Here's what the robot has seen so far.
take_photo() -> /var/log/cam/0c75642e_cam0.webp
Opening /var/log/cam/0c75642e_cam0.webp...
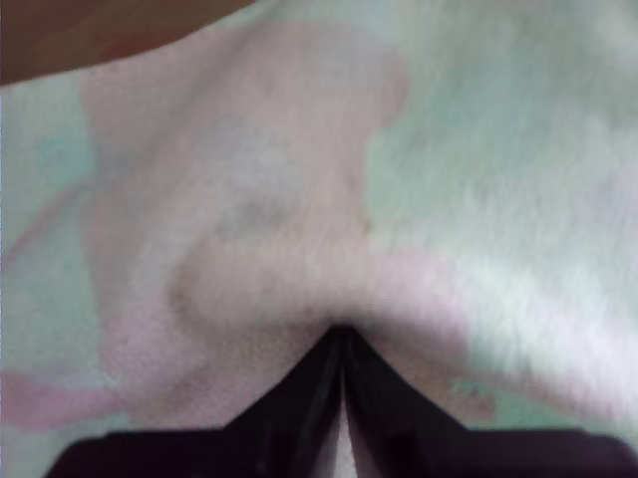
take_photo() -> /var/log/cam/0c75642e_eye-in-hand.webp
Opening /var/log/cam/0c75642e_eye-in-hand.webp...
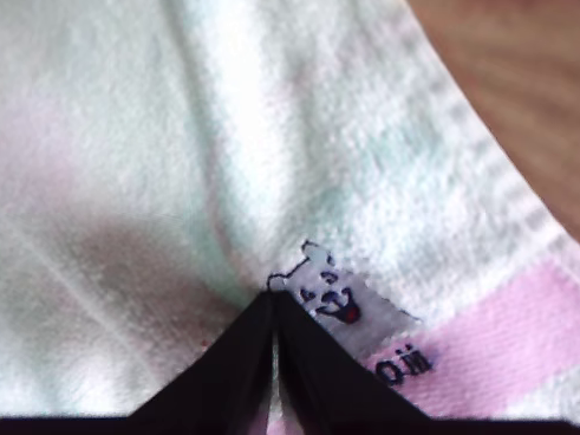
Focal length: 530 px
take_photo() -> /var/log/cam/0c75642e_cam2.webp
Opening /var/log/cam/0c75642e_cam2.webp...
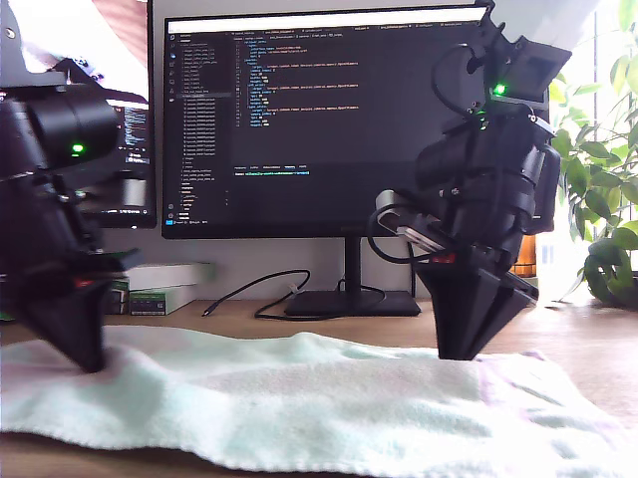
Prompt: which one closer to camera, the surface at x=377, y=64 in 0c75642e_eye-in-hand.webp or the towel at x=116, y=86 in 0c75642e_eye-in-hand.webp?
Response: The surface at x=377, y=64 in 0c75642e_eye-in-hand.webp is closest.

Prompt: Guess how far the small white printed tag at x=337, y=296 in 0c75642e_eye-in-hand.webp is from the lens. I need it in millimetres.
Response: 122 mm.

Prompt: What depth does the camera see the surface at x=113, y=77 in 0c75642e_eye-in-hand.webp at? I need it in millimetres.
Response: Roughly 125 mm.

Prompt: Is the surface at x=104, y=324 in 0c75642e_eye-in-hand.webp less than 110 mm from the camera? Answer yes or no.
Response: no

